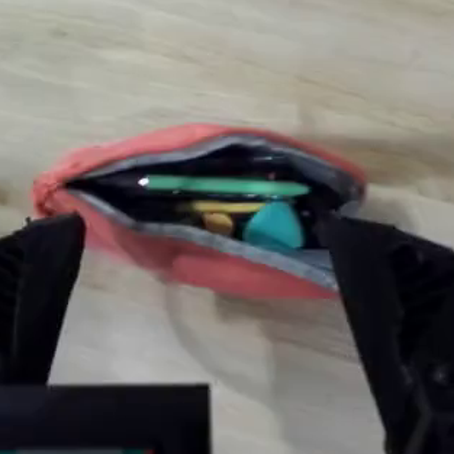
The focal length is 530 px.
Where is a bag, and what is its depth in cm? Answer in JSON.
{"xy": [139, 224], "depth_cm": 32.6}
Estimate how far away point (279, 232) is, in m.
0.38
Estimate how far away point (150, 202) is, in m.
0.38
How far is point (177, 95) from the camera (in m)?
0.41
